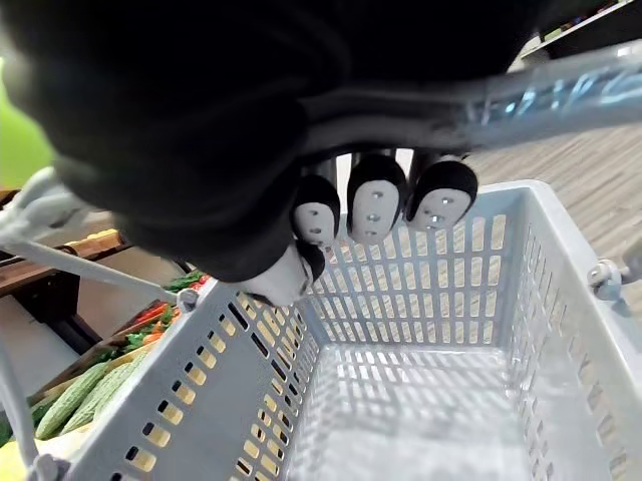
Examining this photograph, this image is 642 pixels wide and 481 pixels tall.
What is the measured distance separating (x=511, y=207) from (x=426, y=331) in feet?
0.529

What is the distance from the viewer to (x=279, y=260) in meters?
0.087

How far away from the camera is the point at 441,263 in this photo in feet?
0.920

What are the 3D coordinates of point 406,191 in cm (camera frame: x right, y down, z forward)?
(2.8, -1.8, 9.1)

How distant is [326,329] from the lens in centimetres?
37.5

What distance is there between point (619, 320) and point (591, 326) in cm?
1.2

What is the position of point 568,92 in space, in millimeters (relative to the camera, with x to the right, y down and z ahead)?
(47, -30, 56)

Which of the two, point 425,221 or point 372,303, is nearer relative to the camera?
point 425,221

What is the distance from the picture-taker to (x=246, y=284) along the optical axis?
0.300 ft

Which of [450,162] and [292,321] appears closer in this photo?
[450,162]

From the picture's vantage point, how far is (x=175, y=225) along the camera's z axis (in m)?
0.061

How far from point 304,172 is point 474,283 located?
0.839ft

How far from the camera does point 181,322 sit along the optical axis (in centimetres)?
21.1

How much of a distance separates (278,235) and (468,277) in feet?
0.835

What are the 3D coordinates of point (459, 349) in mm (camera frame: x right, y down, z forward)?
(155, 103, 321)

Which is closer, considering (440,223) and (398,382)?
(440,223)

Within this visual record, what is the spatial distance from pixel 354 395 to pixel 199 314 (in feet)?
0.669

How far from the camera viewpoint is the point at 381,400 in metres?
0.320

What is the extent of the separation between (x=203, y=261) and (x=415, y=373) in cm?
31.4

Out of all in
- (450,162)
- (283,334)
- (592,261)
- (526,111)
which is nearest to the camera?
(526,111)

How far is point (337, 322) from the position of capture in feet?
1.195

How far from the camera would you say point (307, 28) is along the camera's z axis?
47 millimetres

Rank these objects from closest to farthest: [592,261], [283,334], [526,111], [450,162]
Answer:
[526,111]
[450,162]
[592,261]
[283,334]
